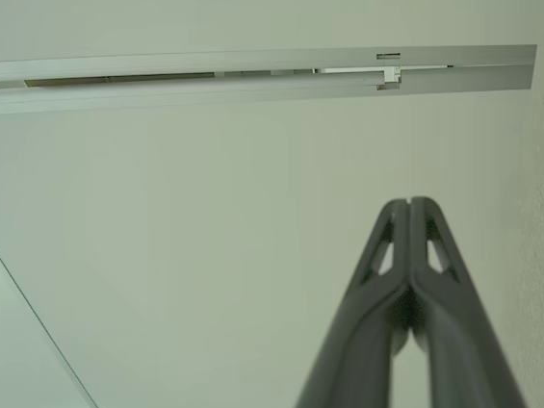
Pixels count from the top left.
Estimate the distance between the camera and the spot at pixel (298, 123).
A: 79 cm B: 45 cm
A
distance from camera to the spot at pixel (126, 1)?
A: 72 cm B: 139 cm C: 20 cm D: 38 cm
A
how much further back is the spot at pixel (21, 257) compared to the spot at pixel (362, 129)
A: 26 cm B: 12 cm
A
